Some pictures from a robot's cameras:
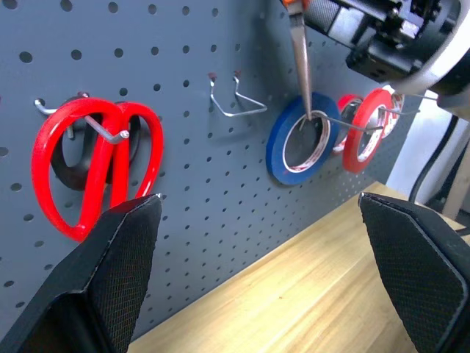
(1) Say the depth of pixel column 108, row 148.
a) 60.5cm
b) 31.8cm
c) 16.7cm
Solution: c) 16.7cm
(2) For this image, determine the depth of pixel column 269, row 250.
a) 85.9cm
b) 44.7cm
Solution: b) 44.7cm
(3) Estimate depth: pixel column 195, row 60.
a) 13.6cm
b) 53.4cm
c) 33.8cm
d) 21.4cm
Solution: d) 21.4cm
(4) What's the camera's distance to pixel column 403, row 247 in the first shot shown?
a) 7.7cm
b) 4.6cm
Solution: a) 7.7cm
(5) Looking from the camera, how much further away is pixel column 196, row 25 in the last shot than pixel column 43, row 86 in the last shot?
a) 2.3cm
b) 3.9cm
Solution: b) 3.9cm
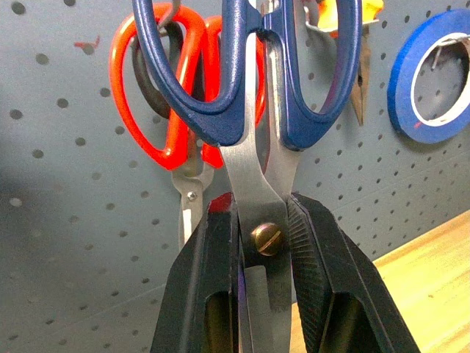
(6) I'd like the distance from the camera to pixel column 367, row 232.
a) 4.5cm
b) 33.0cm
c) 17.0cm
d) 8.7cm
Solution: b) 33.0cm
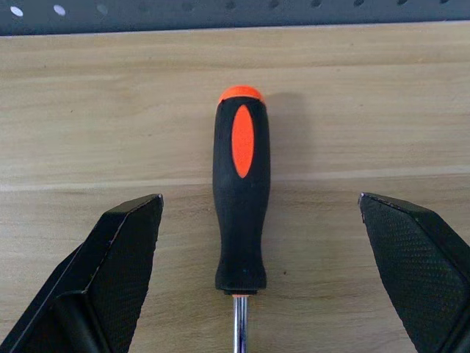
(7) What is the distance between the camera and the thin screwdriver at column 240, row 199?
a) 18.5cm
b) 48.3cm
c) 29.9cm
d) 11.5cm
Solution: d) 11.5cm
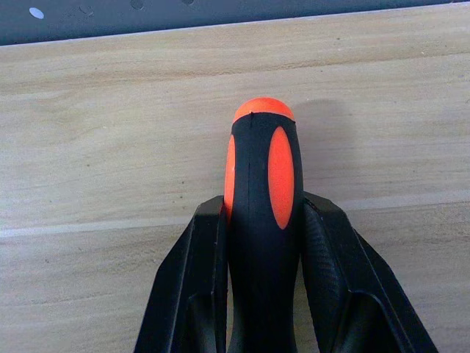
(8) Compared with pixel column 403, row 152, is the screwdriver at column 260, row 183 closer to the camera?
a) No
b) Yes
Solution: b) Yes
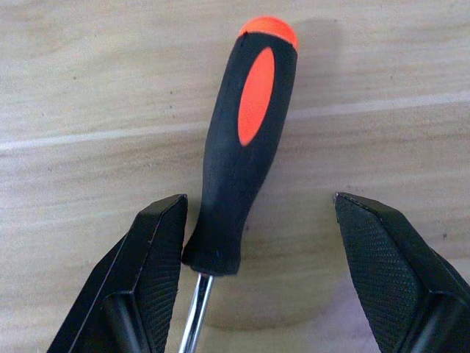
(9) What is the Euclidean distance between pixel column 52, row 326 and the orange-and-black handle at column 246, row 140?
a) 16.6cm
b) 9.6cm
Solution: b) 9.6cm
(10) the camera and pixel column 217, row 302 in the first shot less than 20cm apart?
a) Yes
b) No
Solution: b) No
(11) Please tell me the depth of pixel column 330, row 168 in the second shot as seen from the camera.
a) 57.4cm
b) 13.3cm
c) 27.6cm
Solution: c) 27.6cm
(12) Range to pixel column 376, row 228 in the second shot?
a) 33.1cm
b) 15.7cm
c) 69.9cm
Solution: a) 33.1cm
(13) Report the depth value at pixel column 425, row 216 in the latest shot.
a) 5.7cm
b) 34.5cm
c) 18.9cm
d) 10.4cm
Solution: d) 10.4cm
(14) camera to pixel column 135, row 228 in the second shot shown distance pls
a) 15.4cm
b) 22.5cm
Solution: b) 22.5cm
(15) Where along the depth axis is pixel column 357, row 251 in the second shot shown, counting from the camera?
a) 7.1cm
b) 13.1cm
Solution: a) 7.1cm
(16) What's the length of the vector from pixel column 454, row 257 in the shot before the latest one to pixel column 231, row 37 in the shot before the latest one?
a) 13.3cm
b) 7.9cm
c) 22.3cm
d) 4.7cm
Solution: a) 13.3cm
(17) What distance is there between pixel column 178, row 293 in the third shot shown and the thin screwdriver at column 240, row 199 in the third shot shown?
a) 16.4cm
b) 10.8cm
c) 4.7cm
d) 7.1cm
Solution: c) 4.7cm
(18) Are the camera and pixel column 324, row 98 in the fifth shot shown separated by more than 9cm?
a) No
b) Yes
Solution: b) Yes
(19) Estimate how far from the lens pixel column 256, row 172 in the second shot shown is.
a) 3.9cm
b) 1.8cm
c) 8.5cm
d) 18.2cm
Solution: c) 8.5cm
